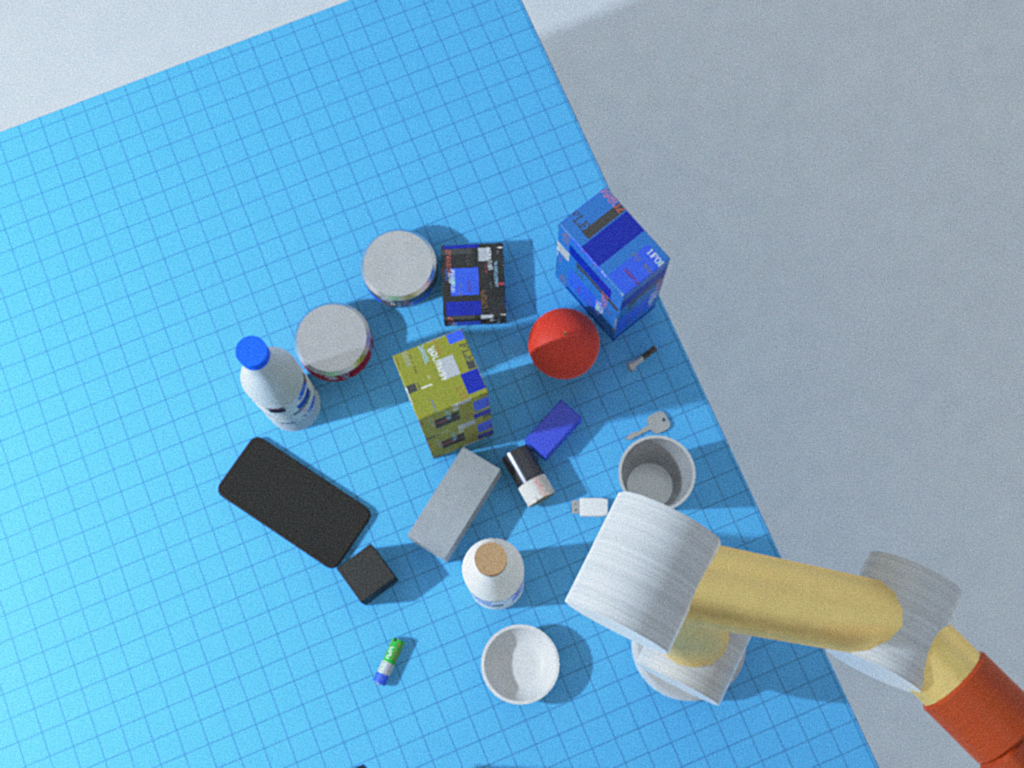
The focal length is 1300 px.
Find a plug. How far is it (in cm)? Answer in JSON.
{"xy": [590, 507], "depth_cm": 141.2}
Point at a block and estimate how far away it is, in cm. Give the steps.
Pixel: (367, 574)
Endpoints: (353, 556), (381, 593)
Size in the image = √((381 − 353)² + (593 − 556)²) = 46 px
Actual size ≈ 4.9 cm
Depth = focal length × actual size / size in the image = 1300 × 4.9 / 46 = 138.5 cm
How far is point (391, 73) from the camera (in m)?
1.548
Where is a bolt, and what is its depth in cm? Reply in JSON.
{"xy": [641, 358], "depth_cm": 145.0}
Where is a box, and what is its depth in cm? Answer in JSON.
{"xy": [609, 263], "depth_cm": 131.0}
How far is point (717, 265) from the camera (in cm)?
226.5
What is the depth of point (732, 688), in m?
1.373
